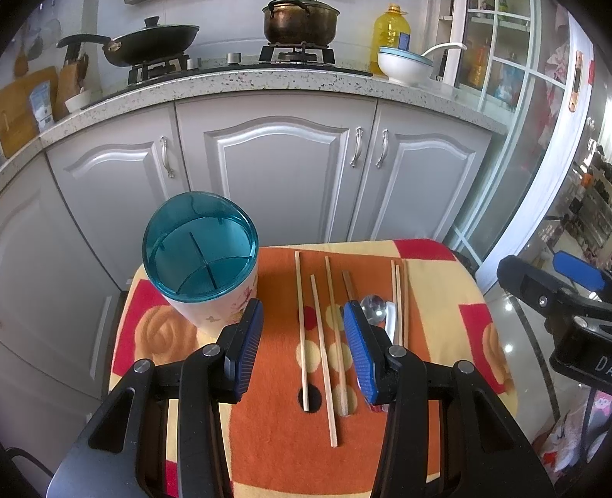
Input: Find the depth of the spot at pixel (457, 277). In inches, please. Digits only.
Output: 14.6
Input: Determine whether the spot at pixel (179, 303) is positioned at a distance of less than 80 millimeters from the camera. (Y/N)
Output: N.
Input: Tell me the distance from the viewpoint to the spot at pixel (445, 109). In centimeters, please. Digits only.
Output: 43.9
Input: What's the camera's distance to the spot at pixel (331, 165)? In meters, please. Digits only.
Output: 0.557
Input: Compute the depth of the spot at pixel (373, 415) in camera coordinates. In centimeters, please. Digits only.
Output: 21.7
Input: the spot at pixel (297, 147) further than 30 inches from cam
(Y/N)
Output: N.
